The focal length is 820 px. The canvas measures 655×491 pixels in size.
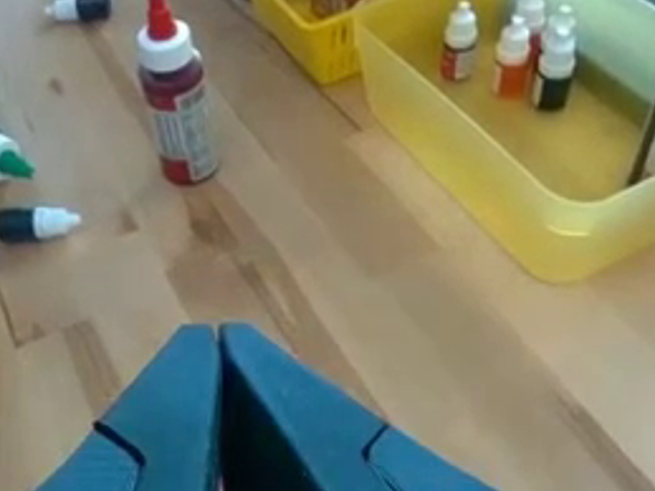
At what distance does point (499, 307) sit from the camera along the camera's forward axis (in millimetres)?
415

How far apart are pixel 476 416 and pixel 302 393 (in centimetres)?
30.7

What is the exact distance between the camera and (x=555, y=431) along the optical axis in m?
0.374

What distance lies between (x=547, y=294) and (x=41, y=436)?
249 mm

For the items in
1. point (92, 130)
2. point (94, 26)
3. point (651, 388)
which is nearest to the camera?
point (651, 388)

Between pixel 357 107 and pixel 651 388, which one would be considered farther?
pixel 357 107

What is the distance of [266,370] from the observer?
0.090 m

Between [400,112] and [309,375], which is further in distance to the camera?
[400,112]

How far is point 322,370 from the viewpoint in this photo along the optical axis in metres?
0.393

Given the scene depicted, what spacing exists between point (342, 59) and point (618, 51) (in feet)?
0.481

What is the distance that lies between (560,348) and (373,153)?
0.152m

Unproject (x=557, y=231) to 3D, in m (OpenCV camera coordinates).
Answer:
(0.097, -0.006, 0.386)

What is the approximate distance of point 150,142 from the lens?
49.6 cm

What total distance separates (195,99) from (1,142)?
12.6cm

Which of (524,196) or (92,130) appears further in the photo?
(92,130)

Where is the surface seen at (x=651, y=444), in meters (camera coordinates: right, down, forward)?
(0.128, 0.081, 0.371)

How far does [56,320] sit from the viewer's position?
41.2 centimetres

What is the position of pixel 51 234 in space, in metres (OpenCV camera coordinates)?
(-0.154, -0.006, 0.441)

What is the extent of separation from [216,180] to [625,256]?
213 millimetres

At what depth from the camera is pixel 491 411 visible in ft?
1.246

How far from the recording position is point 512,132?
491 millimetres

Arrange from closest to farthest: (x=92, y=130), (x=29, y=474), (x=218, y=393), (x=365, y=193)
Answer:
(x=218, y=393), (x=29, y=474), (x=365, y=193), (x=92, y=130)

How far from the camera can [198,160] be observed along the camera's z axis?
18.18 inches
